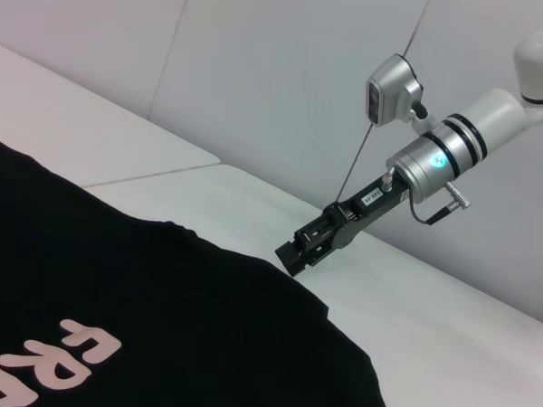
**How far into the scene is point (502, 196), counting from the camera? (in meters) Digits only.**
0.796

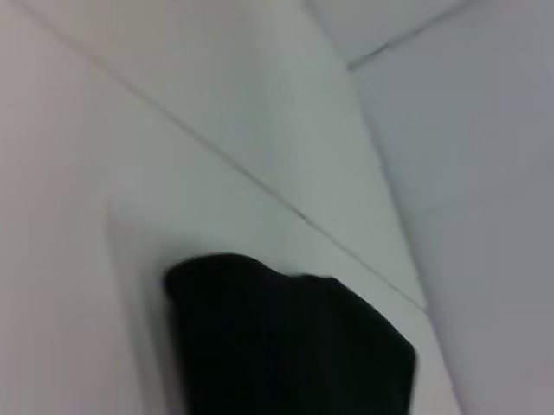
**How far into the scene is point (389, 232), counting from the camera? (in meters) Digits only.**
0.881

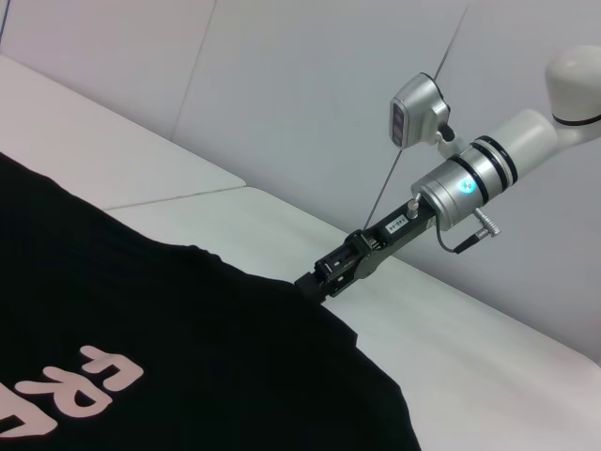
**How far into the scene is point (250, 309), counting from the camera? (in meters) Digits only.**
0.505

